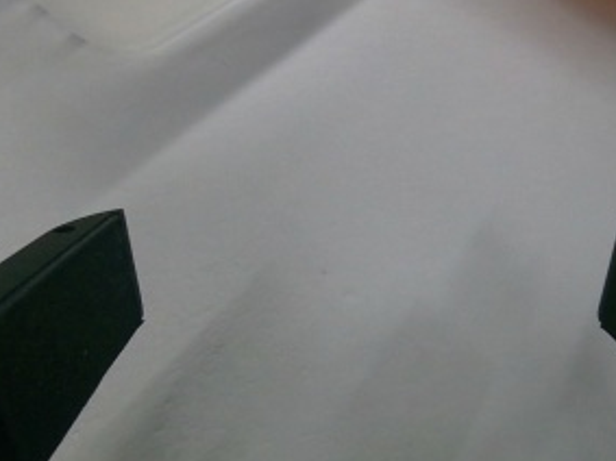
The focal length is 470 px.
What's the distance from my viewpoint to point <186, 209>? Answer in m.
0.140 m.
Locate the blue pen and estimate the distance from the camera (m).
Not in this picture.
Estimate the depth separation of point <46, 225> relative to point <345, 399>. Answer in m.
0.029 m.
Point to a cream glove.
Cream glove not visible.
